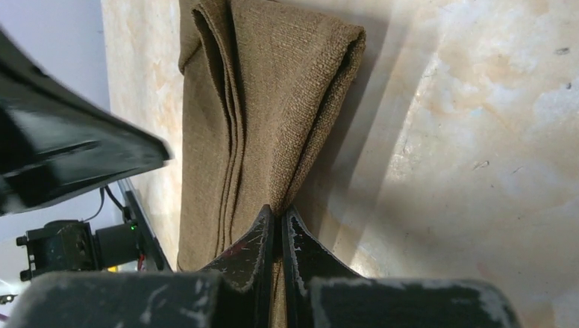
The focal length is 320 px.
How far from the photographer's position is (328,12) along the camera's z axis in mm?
135

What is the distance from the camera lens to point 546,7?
77 millimetres

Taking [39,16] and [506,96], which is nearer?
[506,96]

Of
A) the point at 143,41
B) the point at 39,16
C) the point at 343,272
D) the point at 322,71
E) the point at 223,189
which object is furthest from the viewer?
the point at 39,16

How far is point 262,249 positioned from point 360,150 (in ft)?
0.204

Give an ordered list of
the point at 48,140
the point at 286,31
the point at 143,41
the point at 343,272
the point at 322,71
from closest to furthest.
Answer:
the point at 343,272
the point at 322,71
the point at 286,31
the point at 48,140
the point at 143,41

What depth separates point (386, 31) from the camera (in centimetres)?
11.4

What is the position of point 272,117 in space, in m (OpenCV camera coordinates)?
(-0.008, -0.022, 0.152)

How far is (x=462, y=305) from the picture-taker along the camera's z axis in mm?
32

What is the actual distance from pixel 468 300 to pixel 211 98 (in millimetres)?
216

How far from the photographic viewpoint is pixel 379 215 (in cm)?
12.9

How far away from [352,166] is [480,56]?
6.2cm

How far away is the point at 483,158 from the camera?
0.309ft

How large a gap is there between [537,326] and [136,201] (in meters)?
0.568

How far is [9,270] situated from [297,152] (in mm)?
459

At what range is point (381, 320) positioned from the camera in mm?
31

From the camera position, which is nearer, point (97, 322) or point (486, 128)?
point (97, 322)

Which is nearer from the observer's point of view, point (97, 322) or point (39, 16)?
point (97, 322)

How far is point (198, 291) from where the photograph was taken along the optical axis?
32 mm

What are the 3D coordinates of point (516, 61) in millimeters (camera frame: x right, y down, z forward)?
(60, -27, 84)

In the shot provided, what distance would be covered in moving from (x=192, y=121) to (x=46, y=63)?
525mm

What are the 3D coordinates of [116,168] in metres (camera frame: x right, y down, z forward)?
(-0.098, 0.003, 0.183)

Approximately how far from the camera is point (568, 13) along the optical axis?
0.075 m
